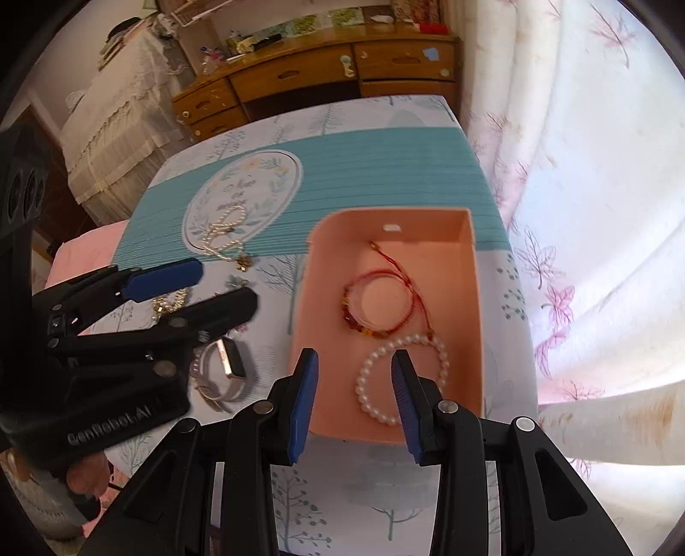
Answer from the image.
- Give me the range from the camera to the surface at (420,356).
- 0.200 m.
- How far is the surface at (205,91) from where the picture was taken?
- 0.713 m.
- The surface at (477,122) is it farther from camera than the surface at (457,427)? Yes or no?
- Yes.
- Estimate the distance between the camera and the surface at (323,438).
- 0.190 m.
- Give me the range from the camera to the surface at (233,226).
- 0.309 m.
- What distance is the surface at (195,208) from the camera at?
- 0.351 m.
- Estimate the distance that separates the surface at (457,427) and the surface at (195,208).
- 0.442 m.
